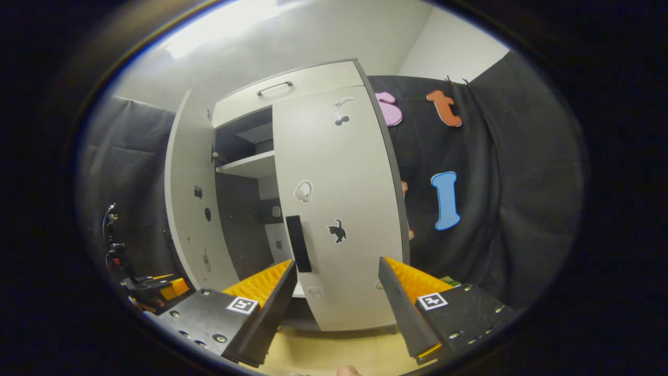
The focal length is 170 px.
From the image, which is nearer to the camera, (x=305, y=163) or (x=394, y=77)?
(x=305, y=163)

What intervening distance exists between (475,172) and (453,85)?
0.69m

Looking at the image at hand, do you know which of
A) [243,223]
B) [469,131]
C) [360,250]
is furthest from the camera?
[469,131]

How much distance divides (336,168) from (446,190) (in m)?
0.68

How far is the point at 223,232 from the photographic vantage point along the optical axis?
0.44m

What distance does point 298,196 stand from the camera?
0.39 m

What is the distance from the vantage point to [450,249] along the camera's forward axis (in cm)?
74.7

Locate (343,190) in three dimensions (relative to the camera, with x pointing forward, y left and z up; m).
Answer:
(0.385, -0.017, 0.002)

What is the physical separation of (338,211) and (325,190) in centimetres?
6.1

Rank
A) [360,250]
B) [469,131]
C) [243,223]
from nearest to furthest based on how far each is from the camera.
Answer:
[360,250], [243,223], [469,131]

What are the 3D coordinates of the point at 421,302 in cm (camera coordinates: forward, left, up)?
(6.3, -4.6, -6.8)

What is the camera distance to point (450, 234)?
0.75m

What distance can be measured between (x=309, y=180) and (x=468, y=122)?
3.296 feet

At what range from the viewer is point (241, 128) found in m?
0.51

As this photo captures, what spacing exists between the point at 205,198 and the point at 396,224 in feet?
1.74

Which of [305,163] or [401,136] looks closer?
[305,163]

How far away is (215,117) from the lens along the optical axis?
0.43 m

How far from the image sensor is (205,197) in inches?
15.17

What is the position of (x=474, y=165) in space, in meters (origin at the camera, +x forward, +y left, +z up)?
(0.693, -0.776, 0.164)

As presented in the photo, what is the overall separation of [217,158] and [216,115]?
0.19 m

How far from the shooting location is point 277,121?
40.8cm

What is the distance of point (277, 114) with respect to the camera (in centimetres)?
41.0

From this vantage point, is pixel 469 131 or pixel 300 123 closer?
pixel 300 123
